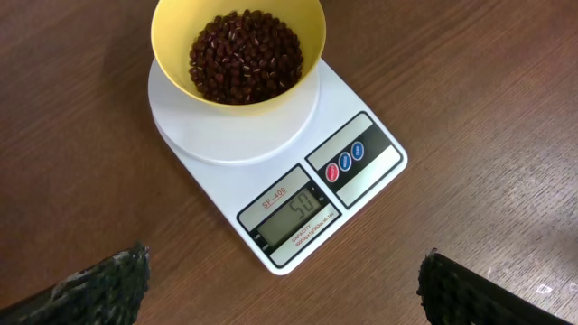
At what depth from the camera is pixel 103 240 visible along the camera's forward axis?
24.9 cm

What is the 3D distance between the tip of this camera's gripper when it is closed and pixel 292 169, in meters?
0.150

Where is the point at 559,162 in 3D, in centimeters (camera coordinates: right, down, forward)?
(25.1, -0.1, 26.9)

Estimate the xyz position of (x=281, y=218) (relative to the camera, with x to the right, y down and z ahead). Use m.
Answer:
(-0.007, 0.044, 0.237)

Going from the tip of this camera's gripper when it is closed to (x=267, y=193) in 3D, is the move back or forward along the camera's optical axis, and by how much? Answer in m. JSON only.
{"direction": "forward", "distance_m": 0.143}

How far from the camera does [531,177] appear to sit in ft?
0.873

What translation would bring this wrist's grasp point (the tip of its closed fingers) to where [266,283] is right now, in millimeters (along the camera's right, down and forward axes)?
(-18, 66, 148)

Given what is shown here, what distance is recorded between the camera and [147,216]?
0.833 feet

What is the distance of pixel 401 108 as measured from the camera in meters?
0.279

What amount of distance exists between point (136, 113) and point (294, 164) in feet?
0.522

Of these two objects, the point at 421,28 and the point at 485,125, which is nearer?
the point at 485,125

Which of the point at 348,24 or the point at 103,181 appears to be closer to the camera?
the point at 103,181

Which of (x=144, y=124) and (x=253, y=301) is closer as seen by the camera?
(x=253, y=301)

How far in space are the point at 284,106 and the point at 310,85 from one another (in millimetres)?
30

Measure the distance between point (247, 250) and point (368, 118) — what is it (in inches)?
6.04

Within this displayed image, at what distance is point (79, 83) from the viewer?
0.281m

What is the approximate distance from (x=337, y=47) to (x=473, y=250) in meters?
0.225

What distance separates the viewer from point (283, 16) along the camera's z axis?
241 mm

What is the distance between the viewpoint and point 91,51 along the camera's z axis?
289 mm

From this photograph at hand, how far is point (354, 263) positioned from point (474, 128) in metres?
0.170

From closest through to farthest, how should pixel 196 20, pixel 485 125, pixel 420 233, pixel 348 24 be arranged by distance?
pixel 196 20 < pixel 420 233 < pixel 485 125 < pixel 348 24

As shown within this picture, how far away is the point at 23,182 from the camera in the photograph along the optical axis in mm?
259

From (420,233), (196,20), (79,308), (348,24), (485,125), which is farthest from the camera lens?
(348,24)

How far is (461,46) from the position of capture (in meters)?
0.294

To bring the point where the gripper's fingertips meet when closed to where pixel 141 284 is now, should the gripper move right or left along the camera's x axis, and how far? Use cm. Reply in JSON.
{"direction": "left", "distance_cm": 4.5}

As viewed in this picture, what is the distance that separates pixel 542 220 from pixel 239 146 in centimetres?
27.3

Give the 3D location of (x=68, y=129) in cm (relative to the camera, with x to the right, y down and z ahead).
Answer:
(-20.6, -3.1, 27.0)
